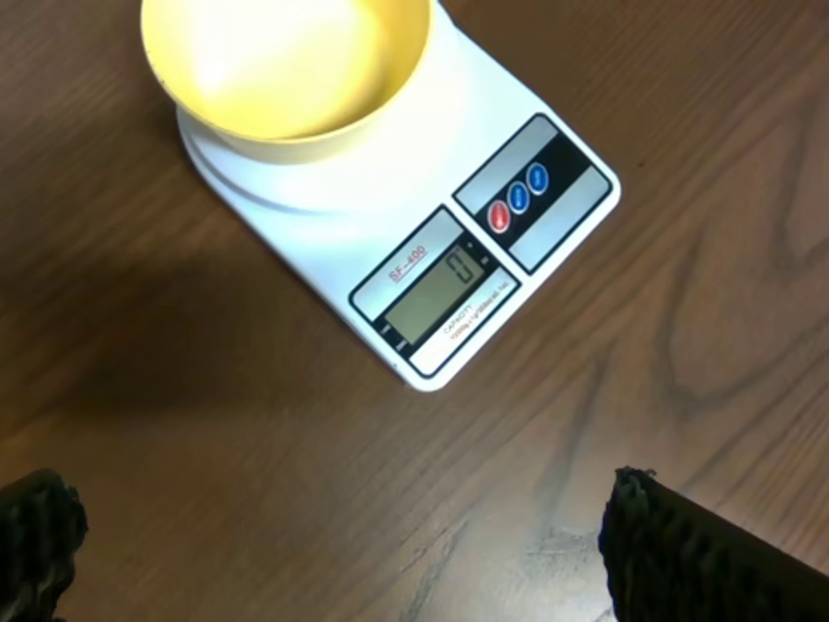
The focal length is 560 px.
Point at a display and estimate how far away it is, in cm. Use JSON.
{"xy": [453, 275], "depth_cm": 27.0}
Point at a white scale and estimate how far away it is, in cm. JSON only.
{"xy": [425, 223], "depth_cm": 27.0}
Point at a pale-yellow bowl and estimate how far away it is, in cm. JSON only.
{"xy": [284, 69], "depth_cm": 26.8}
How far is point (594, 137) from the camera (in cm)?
30.6
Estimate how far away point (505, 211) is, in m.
0.28
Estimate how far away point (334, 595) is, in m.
0.26
